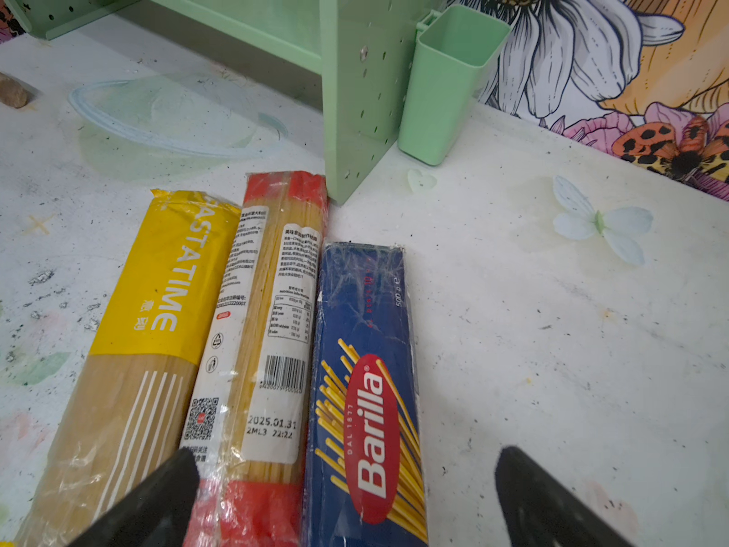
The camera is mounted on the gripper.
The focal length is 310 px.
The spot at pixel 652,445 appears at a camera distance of 9.0in.
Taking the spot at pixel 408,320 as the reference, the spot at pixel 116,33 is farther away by 8.5in.
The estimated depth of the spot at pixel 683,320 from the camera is 11.3in.
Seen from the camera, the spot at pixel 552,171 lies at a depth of 14.6in.
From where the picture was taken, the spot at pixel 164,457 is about 6.7in away.
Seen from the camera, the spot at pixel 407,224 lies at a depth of 12.2in.
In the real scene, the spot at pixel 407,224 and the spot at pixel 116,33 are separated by 19.9in, point to point.
